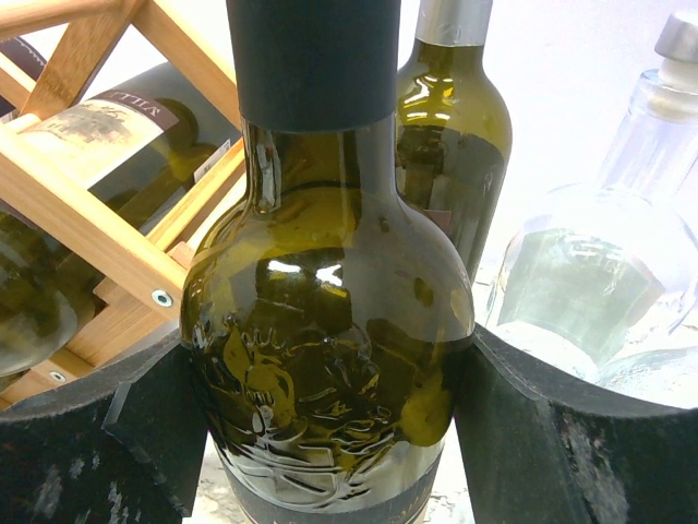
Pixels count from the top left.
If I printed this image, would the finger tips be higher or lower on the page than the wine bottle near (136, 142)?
lower
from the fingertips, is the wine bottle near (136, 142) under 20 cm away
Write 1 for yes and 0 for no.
1
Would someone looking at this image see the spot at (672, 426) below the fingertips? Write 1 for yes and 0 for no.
1
